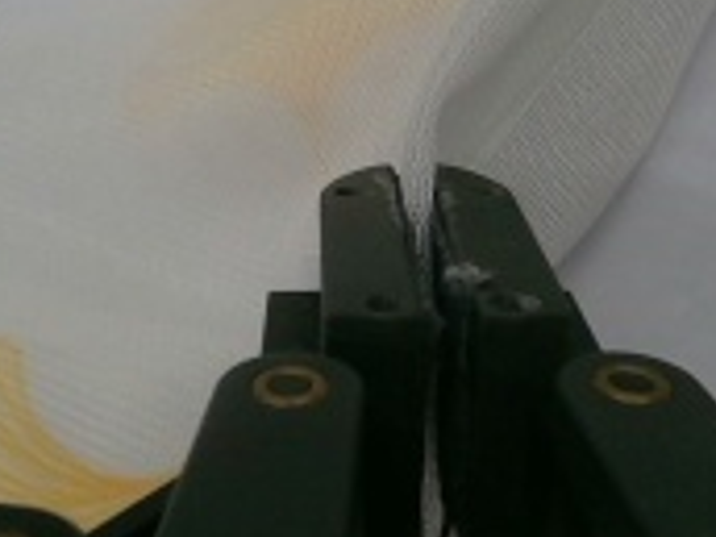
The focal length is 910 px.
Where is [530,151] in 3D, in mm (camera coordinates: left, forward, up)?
(-25, 129, 17)

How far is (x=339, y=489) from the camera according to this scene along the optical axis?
0.063 meters

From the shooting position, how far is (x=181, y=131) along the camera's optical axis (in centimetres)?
15.9

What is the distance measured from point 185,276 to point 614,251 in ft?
0.220

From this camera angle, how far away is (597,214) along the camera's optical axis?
0.134 metres

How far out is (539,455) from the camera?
0.077 m

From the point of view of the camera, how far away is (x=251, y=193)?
15.0 cm

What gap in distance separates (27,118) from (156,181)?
0.103 ft

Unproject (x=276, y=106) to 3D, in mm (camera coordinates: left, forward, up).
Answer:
(14, 157, 29)

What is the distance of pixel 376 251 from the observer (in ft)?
0.282

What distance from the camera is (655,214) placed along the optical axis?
13.7 cm

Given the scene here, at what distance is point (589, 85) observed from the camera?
13.5 centimetres

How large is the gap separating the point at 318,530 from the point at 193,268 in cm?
9.1

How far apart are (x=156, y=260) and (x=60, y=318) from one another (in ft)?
0.060

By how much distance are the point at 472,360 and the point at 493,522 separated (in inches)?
0.57

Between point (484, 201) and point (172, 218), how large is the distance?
7.1cm

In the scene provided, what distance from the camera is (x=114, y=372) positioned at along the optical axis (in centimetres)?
14.1

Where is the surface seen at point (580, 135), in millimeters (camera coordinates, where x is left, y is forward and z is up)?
(-33, 134, 20)
